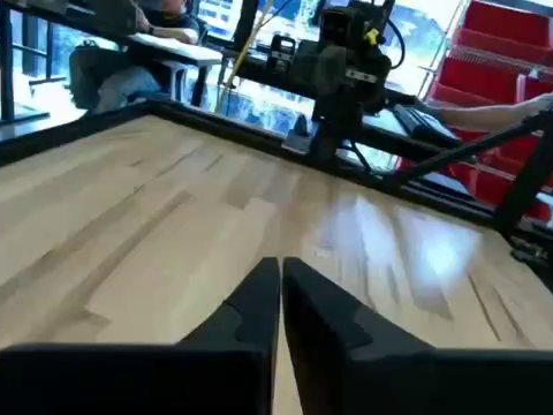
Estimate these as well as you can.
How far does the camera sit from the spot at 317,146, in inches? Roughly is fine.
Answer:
I'd say 29 inches.
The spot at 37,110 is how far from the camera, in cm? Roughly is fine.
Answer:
It's roughly 280 centimetres from the lens.
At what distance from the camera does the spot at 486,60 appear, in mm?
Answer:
Approximately 2650 millimetres.
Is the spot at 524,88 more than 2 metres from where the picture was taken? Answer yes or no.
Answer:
yes
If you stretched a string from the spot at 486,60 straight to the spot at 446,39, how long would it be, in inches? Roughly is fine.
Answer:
The distance is about 12 inches.
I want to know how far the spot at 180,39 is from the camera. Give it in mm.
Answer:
About 2210 millimetres.
